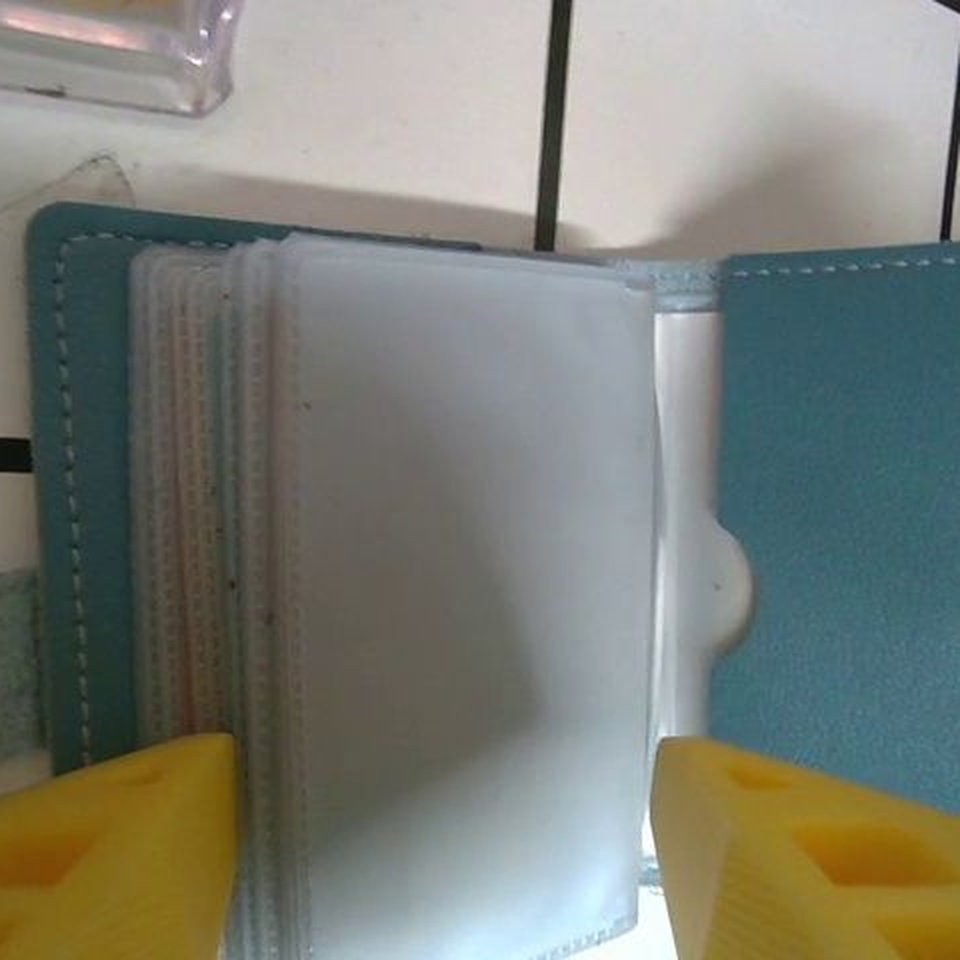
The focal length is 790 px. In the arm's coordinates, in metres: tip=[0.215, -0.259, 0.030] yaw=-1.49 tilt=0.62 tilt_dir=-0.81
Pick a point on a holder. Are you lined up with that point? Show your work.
Holder: at (891, 519)
Spot straight below the gripper: (434, 761)
Error right in the image ≈ 0.064 m
Error up in the image ≈ 0.027 m
Image right, in the arm's axes = (cos(yaw), sin(yaw)) = (cos(-1.49), sin(-1.49)) = (0.081, -0.997)
Image up, in the arm's axes = (-sin(yaw), cos(yaw)) = (0.997, 0.081)
Move = error right · image right + error up · image up = 0.064 · (0.081, -0.997) + 0.027 · (0.997, 0.081) = (0.032, -0.062) m
New position = tip + move = (0.215, -0.259) + (0.032, -0.062) = (0.247, -0.321) m
Distance to move = √(0.032² + (-0.062)²) = 0.070 m
Lined up (within 0.02 m)? 0.070 ≥ 0.02, so no
